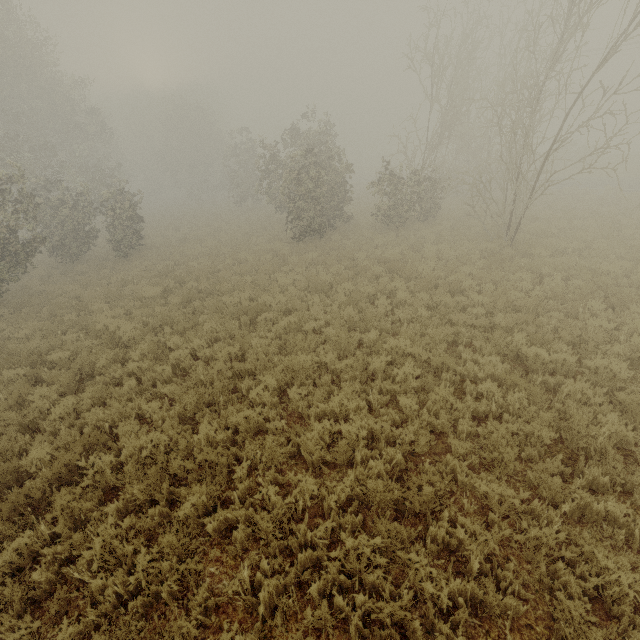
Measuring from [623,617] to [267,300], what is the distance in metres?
10.7

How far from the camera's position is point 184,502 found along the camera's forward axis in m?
4.84

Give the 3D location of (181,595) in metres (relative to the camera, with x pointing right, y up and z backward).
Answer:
(-1.78, -3.55, -4.12)

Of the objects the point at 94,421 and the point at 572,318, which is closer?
the point at 94,421

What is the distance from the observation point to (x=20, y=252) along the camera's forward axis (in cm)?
1329

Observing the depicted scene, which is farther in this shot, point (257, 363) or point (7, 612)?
point (257, 363)

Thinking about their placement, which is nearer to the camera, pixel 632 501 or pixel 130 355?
pixel 632 501

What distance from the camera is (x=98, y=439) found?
652cm

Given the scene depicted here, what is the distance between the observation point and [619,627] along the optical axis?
343 centimetres

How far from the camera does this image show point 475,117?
973 inches

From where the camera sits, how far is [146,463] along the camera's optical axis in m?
5.94

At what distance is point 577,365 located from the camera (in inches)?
289

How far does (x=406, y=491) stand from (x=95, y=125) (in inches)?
1376

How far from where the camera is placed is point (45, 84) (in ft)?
80.3

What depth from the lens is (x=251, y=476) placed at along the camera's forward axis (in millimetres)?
5578

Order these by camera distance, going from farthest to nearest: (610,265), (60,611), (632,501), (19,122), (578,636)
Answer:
(19,122) > (610,265) > (632,501) > (60,611) > (578,636)

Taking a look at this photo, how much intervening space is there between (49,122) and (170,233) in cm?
1303

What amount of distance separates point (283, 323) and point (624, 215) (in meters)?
19.8

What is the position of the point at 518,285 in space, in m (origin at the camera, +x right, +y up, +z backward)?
(6.46, 1.12, -10.41)

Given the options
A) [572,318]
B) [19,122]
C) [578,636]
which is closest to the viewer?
[578,636]

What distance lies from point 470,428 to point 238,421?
4.34 meters

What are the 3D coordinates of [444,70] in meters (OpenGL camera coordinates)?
(7.53, 15.08, -19.34)
